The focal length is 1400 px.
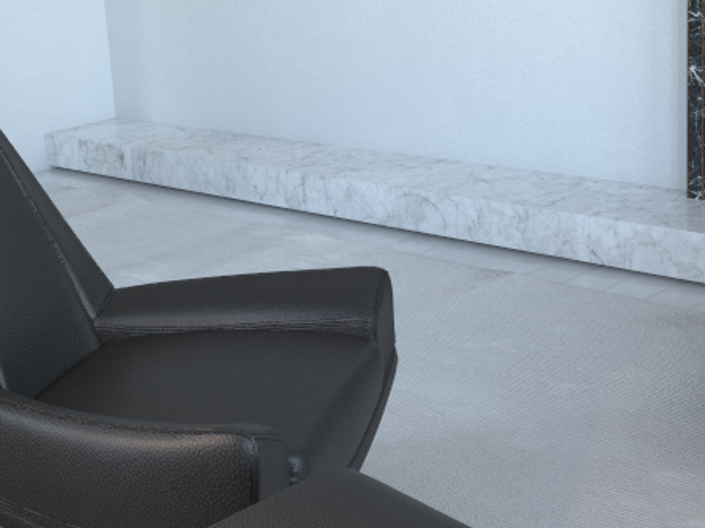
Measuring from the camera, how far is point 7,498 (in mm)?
2101

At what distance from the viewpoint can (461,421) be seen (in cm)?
304

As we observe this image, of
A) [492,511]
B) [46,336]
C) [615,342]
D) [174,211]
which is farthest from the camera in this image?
[174,211]

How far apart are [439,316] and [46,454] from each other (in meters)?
1.81

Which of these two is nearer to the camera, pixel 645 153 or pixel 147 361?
pixel 147 361

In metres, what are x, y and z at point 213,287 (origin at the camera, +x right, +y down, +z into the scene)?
(-0.26, 0.05, 2.64)

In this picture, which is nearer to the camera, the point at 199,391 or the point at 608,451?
the point at 199,391

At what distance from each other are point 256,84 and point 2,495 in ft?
11.2

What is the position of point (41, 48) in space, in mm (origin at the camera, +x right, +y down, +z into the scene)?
(-1279, -892, 5644)

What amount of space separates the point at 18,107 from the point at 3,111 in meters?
0.07

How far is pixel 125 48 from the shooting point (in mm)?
5828

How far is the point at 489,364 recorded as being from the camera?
336 cm

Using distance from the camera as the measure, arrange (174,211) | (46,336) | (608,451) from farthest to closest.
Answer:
(174,211)
(608,451)
(46,336)

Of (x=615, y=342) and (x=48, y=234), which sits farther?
(x=615, y=342)

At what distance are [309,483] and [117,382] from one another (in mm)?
679

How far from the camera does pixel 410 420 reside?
3.05m

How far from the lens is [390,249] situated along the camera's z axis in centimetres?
431

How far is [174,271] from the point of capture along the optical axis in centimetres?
420

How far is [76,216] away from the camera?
490 centimetres

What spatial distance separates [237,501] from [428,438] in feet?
3.50

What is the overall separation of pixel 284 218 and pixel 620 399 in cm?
189

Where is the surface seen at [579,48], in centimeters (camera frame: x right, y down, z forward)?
(69, -66, 434)

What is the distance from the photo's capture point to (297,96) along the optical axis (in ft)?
17.1
